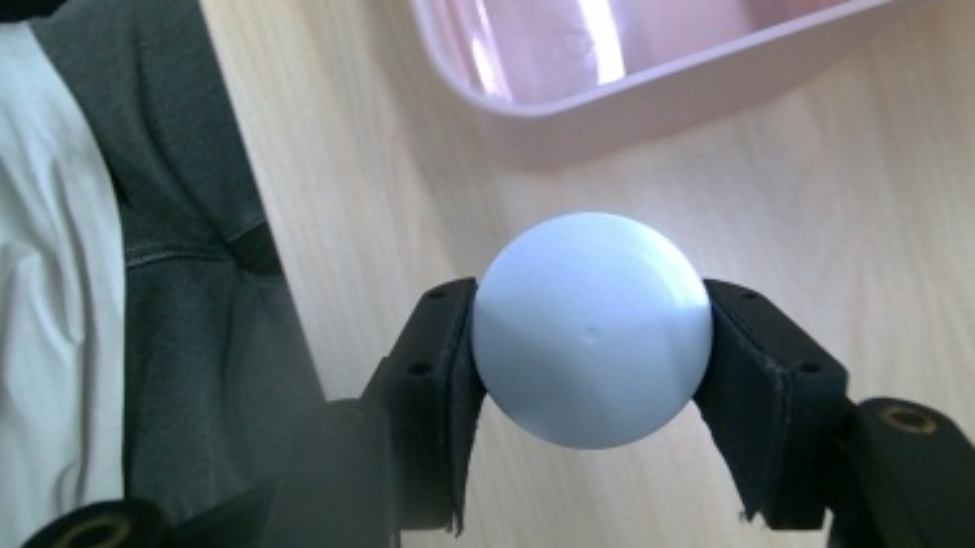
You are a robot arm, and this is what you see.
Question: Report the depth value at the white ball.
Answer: approximately 8.8 centimetres

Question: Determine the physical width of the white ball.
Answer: approximately 3.8 centimetres

